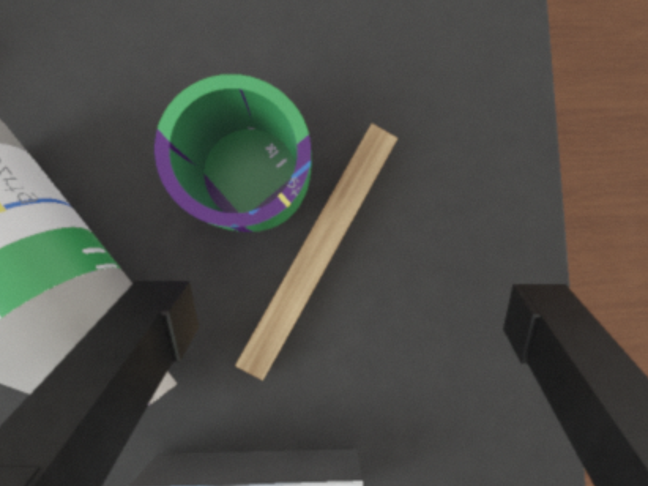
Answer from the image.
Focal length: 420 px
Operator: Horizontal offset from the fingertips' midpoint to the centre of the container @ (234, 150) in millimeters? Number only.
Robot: 63
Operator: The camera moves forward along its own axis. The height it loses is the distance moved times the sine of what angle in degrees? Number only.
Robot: 86
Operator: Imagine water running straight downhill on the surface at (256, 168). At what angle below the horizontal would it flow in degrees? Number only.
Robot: 0
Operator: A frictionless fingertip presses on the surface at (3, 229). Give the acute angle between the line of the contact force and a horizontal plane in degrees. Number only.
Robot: 56
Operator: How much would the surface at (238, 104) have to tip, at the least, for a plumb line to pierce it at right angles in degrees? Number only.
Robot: 88
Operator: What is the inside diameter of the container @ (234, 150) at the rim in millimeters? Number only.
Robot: 42
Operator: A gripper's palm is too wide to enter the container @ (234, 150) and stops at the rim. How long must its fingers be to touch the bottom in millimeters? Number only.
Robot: 34
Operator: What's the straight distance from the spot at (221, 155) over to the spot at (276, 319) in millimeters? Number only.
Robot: 71
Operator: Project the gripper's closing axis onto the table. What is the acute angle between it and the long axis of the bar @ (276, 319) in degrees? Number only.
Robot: 61
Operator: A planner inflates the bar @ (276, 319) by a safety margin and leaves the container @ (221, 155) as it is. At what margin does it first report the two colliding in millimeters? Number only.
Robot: 9
